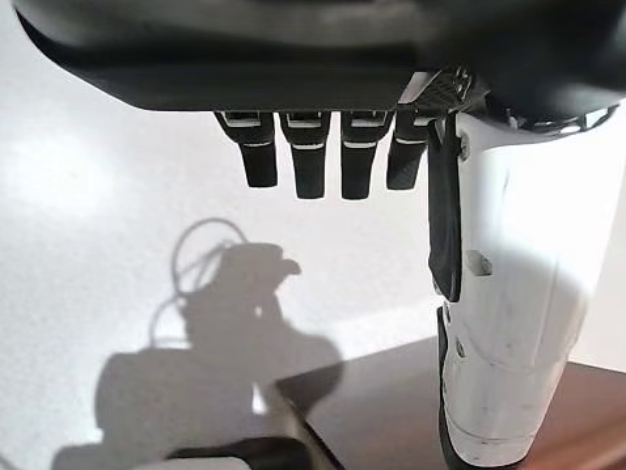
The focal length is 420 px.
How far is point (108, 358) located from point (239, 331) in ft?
0.501

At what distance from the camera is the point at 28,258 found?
53.1 cm

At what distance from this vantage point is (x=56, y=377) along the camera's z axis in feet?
1.679

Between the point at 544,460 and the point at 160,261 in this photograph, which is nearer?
the point at 544,460

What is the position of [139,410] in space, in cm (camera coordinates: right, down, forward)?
(-20.3, 20.6, 52.1)

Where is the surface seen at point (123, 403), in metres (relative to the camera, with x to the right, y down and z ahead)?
(-0.220, 0.197, 0.520)

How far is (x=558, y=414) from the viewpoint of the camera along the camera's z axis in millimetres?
294

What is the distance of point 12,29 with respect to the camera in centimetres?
58.6

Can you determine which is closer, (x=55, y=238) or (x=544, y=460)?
(x=544, y=460)

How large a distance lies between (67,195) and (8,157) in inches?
3.31

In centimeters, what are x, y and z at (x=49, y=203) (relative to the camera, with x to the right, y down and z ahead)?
(-32.6, -3.9, 54.9)

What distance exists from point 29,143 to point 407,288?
1.771ft

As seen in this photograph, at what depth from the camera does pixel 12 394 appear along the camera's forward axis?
50.0 cm

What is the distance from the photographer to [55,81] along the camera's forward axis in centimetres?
58.3

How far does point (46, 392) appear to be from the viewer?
1.664 feet

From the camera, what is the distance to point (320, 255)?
607 millimetres

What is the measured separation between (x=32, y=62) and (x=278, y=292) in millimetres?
448

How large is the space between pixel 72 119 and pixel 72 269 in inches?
7.80

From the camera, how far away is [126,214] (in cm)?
56.5

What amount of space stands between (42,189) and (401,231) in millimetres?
482

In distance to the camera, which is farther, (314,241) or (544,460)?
(314,241)
